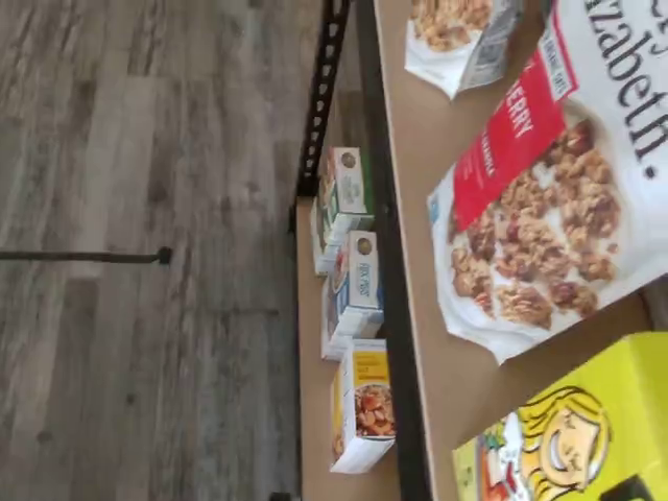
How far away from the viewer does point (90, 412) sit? Point (90, 412) sits about 101.0 cm away.
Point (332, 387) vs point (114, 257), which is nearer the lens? Point (332, 387) is closer.
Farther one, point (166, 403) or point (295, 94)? Point (295, 94), it's more distant.
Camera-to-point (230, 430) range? About 102.8 cm.
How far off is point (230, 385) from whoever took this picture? Roughly 106.6 cm.
